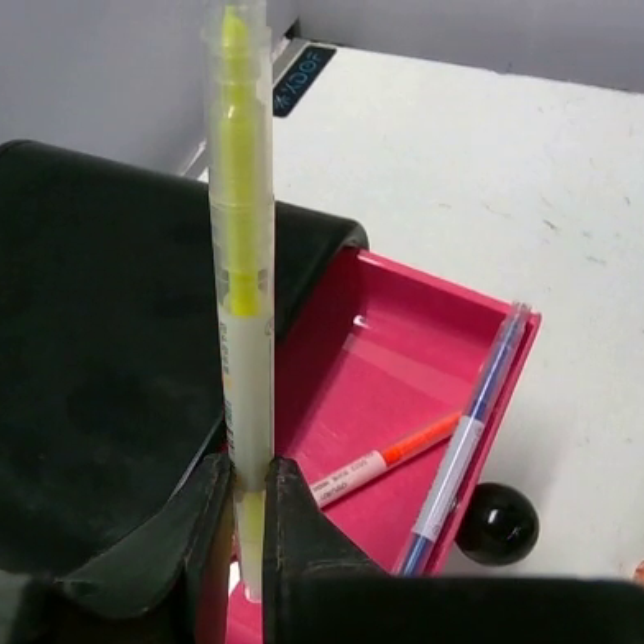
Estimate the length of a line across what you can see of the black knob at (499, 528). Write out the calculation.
Physical size ~ 3.0 cm
Opposite edges: (486, 566), (515, 489)
Size in the image = sqrt((515 - 486)**2 + (566 - 489)**2) = 82 px
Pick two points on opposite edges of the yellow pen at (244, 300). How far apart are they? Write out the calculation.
Physical size ~ 1.0 cm
Opposite edges: (218, 301), (274, 300)
Size in the image = sqrt((274 - 218)**2 + (301 - 300)**2) = 56 px
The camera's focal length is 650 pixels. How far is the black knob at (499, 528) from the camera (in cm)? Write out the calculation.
Distance from the camera = focal length * physical size / size in the image = 650 * 3.0 / 82 = 23.8 cm
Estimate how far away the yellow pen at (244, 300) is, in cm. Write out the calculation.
Distance from the camera = focal length * physical size / size in the image = 650 * 1.0 / 56 = 11.6 cm
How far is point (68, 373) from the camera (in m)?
0.24
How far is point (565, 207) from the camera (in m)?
0.48
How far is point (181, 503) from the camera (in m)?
0.11
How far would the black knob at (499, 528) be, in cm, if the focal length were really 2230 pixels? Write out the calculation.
Distance from the camera = focal length * physical size / size in the image = 2230 * 3.0 / 82 = 81.6 cm
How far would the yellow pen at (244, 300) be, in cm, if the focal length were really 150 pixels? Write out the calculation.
Distance from the camera = focal length * physical size / size in the image = 150 * 1.0 / 56 = 2.7 cm
